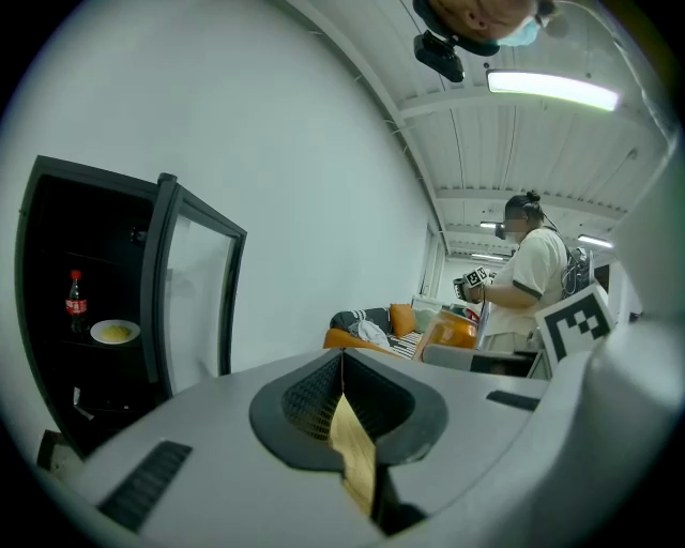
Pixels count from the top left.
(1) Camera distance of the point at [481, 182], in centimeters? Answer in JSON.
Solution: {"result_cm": 203.9}
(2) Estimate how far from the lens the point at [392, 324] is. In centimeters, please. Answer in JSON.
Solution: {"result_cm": 172.3}
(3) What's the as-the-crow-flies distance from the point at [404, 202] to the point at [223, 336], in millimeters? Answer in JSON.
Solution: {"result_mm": 2224}
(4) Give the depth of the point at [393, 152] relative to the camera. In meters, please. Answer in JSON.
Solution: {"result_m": 1.584}
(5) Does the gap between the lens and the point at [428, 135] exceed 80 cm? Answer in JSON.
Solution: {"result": true}
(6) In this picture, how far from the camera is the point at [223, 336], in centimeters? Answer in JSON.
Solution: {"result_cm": 49.9}
